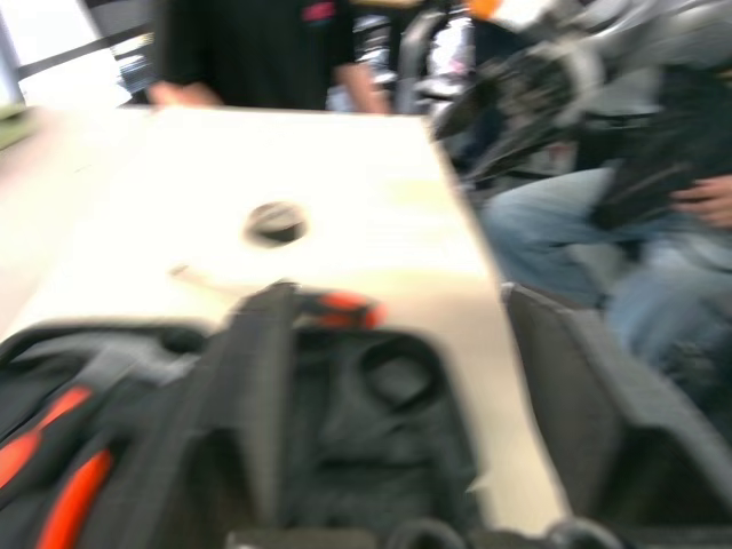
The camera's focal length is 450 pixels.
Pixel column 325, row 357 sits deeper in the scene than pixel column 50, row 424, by 0.063 m.
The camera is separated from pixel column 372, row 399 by 0.271 m.
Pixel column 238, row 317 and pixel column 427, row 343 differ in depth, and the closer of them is pixel column 238, row 317.
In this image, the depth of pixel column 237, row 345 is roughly 0.074 m.
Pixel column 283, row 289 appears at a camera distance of 0.095 m.
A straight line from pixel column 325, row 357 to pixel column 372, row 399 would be 0.045 m long.
